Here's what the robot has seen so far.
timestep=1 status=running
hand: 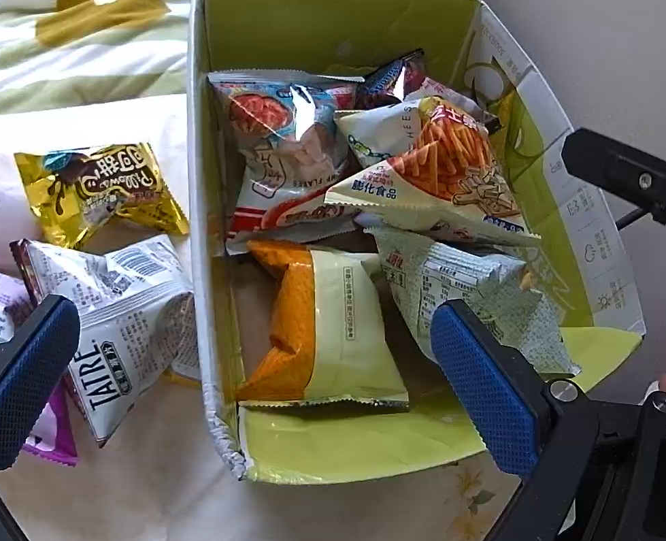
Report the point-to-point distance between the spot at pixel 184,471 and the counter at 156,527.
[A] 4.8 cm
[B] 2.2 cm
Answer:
A
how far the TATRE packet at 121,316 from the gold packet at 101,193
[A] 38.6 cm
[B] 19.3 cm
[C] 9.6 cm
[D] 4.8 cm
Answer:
C
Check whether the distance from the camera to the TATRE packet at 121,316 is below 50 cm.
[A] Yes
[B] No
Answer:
A
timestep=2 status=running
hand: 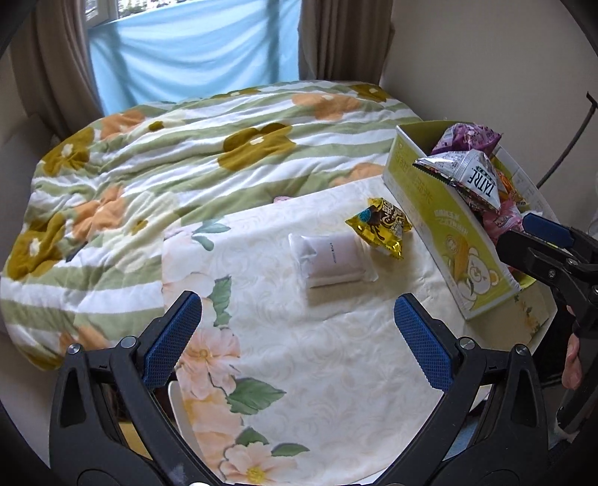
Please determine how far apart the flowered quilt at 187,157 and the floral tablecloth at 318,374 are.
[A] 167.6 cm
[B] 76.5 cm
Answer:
B
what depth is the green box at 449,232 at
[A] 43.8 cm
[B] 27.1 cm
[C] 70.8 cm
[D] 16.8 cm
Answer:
B
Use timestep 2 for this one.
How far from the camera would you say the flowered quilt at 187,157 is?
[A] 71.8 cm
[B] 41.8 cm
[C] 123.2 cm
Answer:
A
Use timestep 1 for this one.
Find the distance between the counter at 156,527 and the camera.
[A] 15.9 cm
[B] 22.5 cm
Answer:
B
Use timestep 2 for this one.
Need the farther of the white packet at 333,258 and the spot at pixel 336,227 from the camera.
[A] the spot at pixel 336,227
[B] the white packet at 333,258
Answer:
A
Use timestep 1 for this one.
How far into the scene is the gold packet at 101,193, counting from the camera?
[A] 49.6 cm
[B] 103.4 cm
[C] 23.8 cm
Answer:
C
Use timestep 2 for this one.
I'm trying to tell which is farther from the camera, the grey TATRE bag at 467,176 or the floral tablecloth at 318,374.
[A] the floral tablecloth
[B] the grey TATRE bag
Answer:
A
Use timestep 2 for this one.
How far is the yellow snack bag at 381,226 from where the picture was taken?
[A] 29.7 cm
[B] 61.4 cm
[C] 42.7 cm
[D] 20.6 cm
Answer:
A
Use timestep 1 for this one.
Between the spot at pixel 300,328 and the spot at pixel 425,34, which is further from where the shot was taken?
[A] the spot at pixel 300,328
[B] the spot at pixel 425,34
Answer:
B
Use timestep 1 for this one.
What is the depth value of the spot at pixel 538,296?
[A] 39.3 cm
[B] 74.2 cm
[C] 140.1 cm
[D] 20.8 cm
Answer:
D
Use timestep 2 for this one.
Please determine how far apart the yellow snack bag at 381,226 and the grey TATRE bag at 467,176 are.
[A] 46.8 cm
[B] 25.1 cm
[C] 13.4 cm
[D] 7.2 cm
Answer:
C
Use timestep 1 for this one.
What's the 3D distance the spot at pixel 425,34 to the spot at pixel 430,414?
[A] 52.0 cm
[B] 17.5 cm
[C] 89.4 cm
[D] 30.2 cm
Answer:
D
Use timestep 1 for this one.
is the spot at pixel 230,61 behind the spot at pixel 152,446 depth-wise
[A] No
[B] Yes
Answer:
B
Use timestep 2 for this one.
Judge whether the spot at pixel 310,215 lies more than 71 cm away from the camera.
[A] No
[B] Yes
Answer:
A
